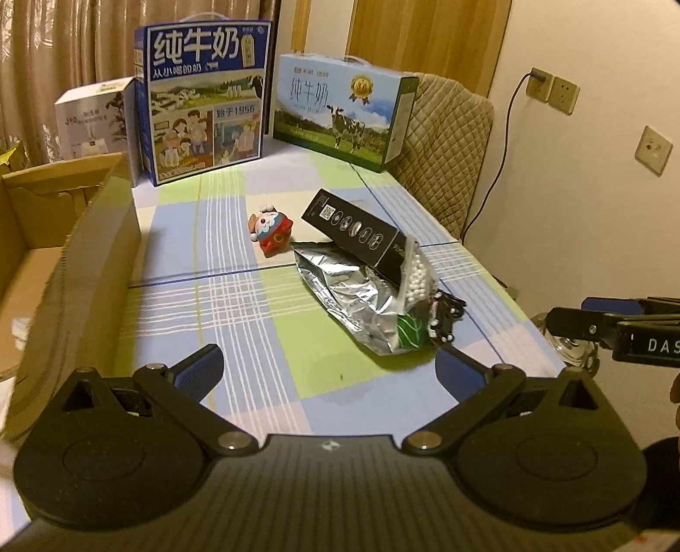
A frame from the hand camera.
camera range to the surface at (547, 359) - 334 mm.
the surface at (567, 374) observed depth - 78 mm.
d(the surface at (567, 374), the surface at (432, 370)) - 241 mm.
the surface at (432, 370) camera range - 309 mm.
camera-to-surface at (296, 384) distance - 278 mm.
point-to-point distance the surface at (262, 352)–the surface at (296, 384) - 47 mm.
